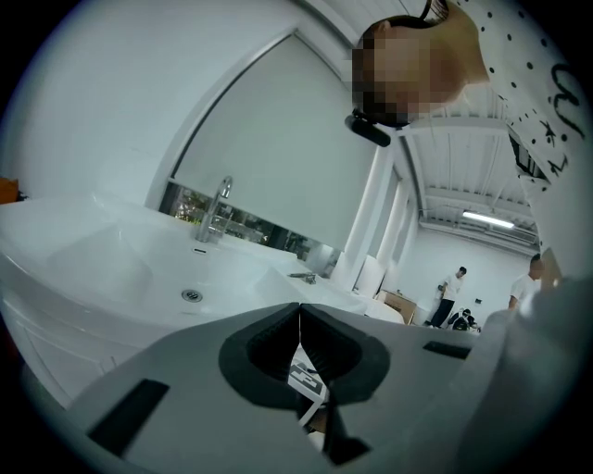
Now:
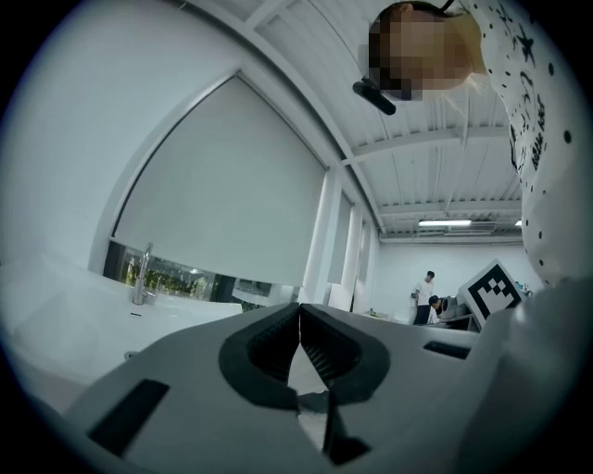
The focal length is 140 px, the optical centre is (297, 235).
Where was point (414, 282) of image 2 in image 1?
[445, 274]
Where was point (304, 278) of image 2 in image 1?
[347, 243]
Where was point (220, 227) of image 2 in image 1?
[281, 177]
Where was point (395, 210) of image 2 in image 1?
[441, 194]
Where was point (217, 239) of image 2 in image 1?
[277, 189]
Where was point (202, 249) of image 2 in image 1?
[262, 197]
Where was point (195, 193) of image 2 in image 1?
[259, 141]
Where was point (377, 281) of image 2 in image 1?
[408, 265]
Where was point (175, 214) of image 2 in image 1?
[240, 159]
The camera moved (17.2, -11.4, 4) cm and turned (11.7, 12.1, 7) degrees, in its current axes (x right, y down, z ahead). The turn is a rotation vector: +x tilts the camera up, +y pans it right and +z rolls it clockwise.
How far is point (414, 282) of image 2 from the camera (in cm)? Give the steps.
Same point in image 1: (445, 274)
Lens distortion: too large to triangulate
Depth by eye: about 298.6 cm
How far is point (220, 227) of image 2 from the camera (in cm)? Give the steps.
Same point in image 1: (281, 177)
Lens distortion: too large to triangulate
Depth by eye: about 83.2 cm
